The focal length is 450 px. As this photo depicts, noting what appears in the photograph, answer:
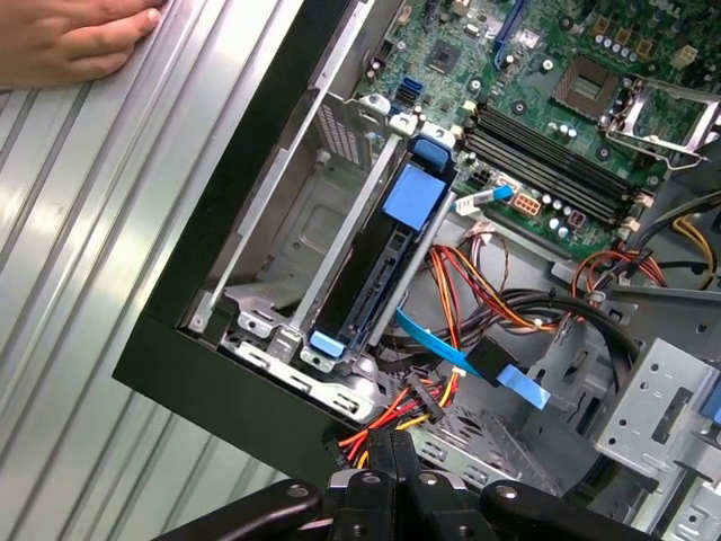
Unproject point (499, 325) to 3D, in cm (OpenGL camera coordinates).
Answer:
(10.6, -3.7, -34.1)

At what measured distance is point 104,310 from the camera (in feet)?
1.272

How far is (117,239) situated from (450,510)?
38.0 centimetres

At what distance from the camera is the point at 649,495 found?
21.2cm

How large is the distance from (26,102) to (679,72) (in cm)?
54.2

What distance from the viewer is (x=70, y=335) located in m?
0.389

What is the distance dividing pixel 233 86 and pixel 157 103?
0.068m

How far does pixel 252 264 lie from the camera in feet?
1.088

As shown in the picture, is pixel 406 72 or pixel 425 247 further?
pixel 406 72

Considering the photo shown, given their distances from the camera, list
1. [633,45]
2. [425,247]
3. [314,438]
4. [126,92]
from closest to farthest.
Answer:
[314,438] < [425,247] < [633,45] < [126,92]

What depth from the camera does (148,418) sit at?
389 millimetres

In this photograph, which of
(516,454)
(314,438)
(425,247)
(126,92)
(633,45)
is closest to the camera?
(314,438)

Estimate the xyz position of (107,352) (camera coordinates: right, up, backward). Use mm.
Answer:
(-223, -67, -389)

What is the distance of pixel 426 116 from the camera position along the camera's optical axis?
0.352 metres

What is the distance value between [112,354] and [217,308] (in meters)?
0.243

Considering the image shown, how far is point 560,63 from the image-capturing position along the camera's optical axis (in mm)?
348

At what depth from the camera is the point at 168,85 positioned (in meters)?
0.379

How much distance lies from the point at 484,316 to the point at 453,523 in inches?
9.19

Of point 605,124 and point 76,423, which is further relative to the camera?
point 76,423

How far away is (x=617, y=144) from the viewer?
34.8cm

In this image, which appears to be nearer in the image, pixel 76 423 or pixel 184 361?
pixel 184 361

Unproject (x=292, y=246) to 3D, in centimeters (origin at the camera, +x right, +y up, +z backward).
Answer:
(-5.7, 2.5, -37.4)

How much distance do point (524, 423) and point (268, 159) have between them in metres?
0.292
